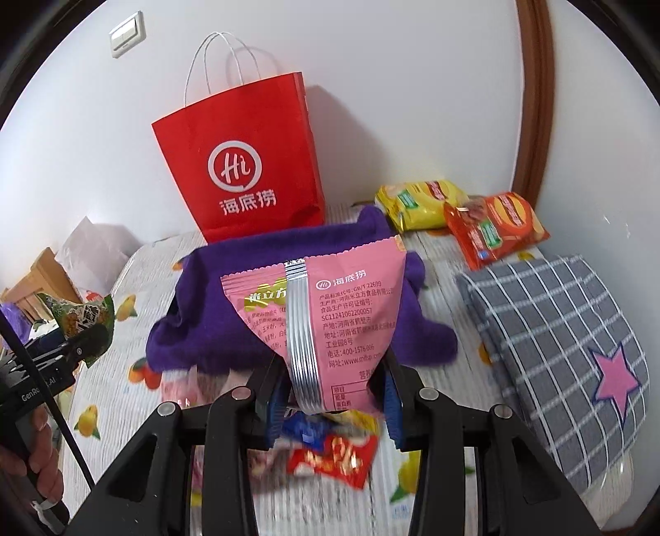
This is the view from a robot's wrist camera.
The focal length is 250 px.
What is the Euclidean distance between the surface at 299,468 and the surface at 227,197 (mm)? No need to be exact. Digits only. 378
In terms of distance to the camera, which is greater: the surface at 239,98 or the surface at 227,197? surface at 227,197
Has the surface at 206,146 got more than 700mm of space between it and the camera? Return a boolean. false
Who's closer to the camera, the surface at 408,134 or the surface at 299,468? surface at 299,468
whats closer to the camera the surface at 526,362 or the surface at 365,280 surface at 365,280
